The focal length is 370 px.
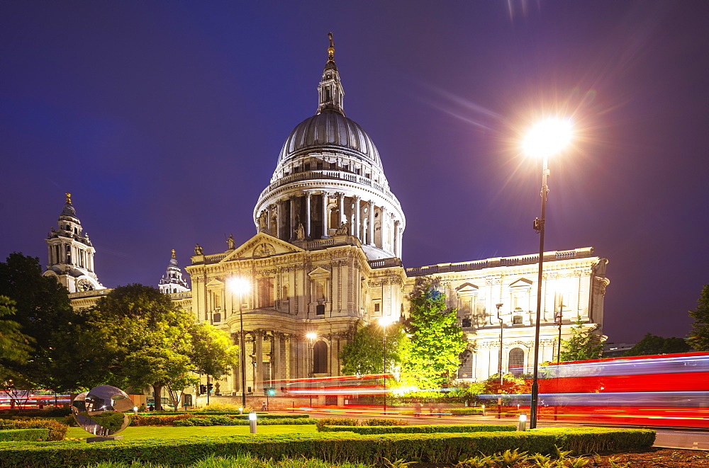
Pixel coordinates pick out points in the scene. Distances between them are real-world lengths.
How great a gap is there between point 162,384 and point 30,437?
15.6 m

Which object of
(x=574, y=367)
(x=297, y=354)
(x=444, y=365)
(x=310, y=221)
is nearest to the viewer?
(x=574, y=367)

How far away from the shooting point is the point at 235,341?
44094 millimetres

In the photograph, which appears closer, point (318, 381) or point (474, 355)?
point (318, 381)

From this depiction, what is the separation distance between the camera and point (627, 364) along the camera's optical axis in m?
19.5

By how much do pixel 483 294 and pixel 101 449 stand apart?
53079mm

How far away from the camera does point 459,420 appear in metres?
24.1

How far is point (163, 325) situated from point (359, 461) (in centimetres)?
2569

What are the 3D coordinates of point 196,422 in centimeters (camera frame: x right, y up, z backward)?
(-852, -1013, -2006)

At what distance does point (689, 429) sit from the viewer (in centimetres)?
1639

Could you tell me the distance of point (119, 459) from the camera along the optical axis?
9.84 metres

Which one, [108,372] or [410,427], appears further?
[108,372]

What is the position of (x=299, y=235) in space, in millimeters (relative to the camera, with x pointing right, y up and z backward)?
(-8063, -208, -54781)

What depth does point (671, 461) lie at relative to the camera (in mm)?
9984

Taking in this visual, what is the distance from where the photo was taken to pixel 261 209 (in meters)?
75.8

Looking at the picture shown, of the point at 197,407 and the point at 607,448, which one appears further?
the point at 197,407

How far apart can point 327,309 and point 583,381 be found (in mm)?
32003

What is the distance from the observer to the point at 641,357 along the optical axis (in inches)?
744

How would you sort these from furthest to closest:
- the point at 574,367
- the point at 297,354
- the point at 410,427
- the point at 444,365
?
the point at 297,354, the point at 444,365, the point at 574,367, the point at 410,427

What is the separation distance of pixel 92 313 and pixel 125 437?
19026mm

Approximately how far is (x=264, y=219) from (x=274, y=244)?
2472 centimetres

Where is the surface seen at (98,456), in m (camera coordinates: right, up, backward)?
(-6.71, -5.85, -9.80)

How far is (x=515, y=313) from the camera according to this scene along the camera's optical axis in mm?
54188
